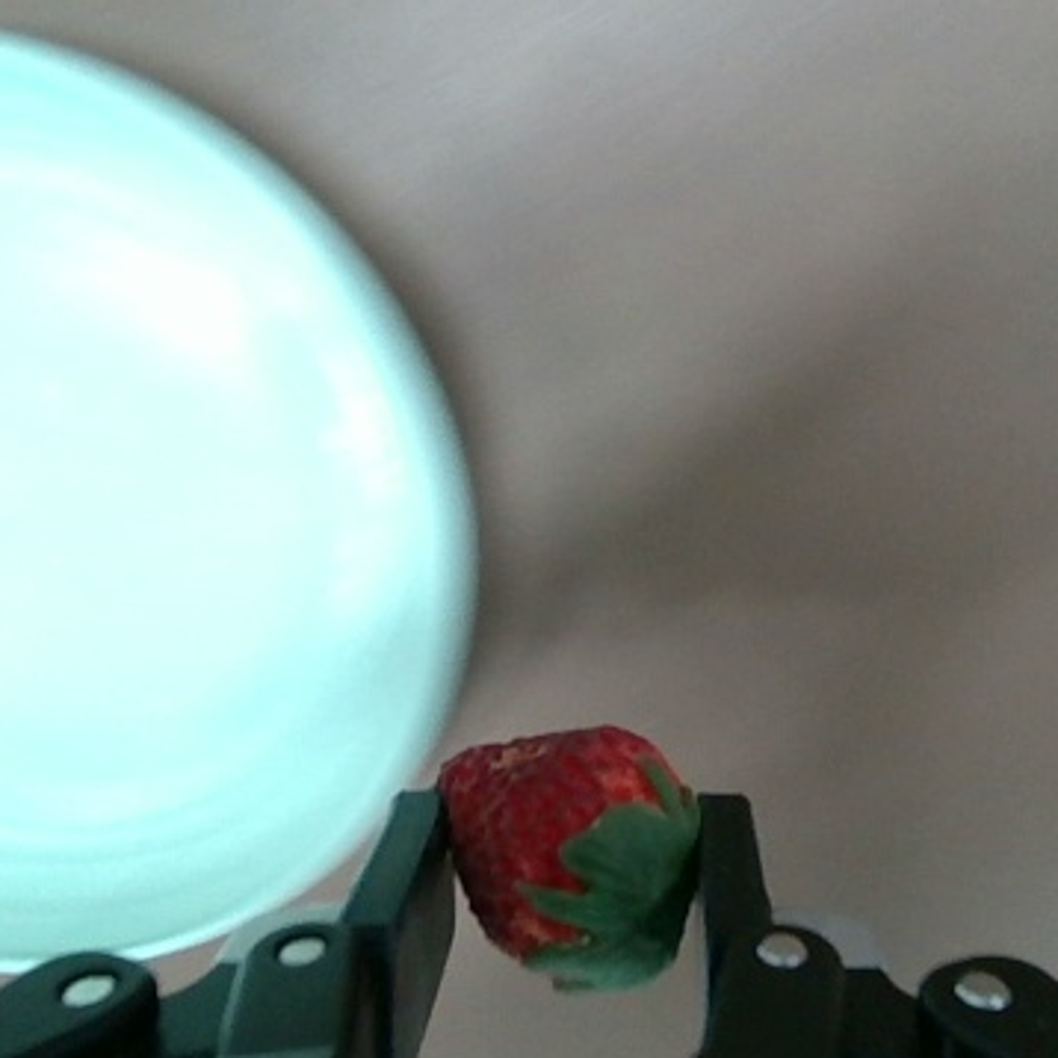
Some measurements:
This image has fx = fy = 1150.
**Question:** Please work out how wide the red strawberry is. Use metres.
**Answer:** About 0.03 m.

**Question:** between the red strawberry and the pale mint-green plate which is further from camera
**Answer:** The pale mint-green plate.

